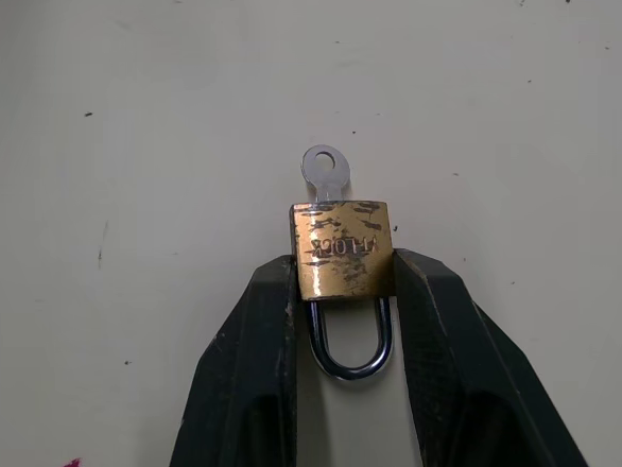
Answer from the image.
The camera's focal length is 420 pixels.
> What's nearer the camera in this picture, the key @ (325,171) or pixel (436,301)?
pixel (436,301)
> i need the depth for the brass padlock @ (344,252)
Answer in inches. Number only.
3.9
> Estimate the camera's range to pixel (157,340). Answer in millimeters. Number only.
98
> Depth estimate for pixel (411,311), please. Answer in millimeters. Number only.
83
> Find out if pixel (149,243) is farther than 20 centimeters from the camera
nope
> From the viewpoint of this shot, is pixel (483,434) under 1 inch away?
nope
